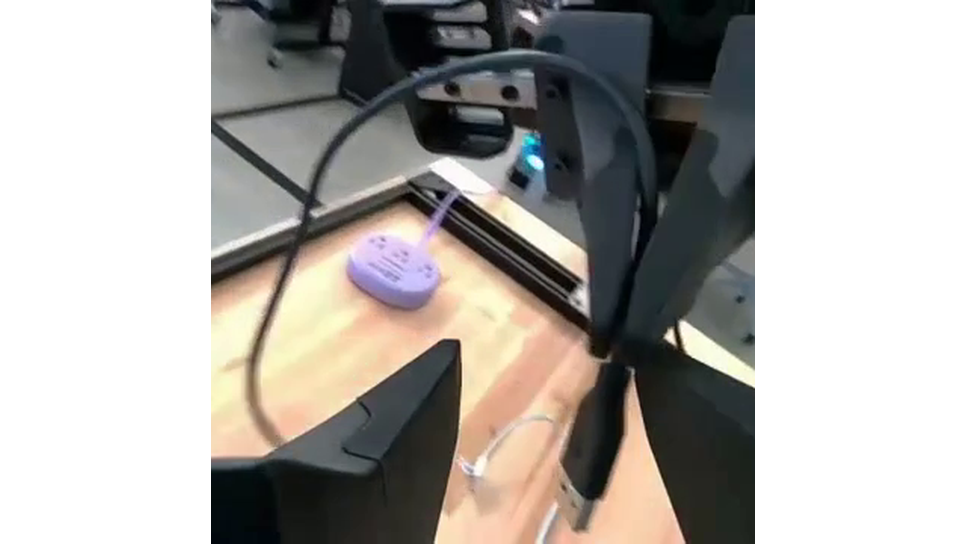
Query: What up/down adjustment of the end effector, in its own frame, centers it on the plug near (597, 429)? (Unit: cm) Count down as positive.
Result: +1.8
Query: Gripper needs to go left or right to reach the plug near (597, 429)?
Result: right
